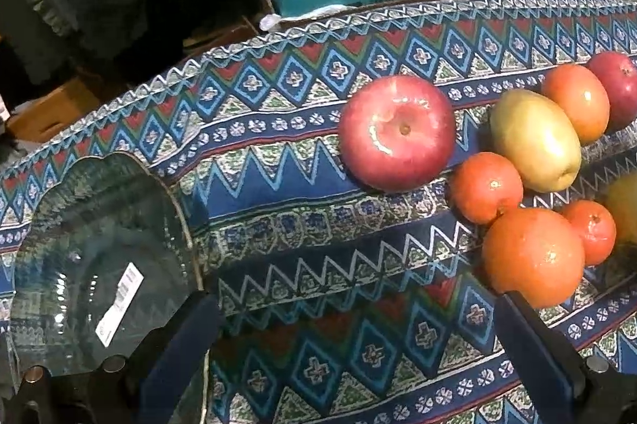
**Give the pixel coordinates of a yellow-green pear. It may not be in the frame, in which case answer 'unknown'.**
[537, 141]

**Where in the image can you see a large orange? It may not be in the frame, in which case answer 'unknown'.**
[532, 258]

